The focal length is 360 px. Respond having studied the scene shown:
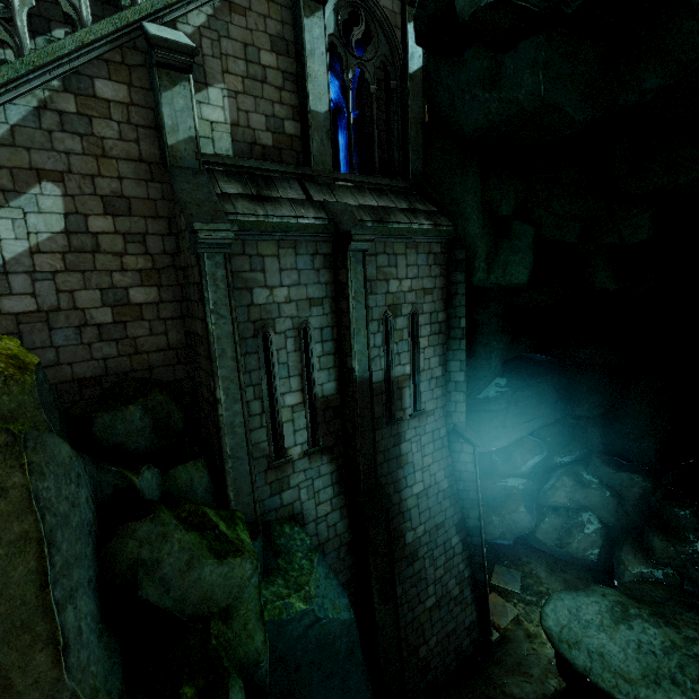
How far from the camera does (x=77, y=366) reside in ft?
21.9

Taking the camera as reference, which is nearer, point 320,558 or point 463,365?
point 320,558

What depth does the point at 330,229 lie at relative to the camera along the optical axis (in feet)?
26.2

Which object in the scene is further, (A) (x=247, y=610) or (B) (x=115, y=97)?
(B) (x=115, y=97)

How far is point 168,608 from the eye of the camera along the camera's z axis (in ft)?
14.4

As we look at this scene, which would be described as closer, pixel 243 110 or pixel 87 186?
pixel 87 186

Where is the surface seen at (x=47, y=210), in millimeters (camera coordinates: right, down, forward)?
(-5167, -2386, 6152)

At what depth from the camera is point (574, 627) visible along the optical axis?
7.65m

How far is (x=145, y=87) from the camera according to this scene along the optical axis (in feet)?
22.0

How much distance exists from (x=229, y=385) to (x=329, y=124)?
6503mm

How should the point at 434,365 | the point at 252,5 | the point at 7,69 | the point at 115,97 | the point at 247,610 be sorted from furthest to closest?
the point at 434,365 → the point at 252,5 → the point at 115,97 → the point at 7,69 → the point at 247,610

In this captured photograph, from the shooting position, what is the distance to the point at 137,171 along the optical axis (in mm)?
6813

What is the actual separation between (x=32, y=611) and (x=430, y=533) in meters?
10.2

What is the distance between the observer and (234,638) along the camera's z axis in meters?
4.69

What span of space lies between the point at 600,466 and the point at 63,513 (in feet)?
61.2

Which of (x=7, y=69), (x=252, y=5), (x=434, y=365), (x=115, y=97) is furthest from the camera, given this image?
(x=434, y=365)

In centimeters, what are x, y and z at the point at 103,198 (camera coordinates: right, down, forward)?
(-450, -277, 657)

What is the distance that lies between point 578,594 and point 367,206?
10.3 metres

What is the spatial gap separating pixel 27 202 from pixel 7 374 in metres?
3.58

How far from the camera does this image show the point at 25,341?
20.4ft

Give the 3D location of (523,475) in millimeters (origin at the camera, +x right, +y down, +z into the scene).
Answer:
(8338, 6044, 17400)

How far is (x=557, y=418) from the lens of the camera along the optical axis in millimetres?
16134

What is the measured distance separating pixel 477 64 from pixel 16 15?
807 cm
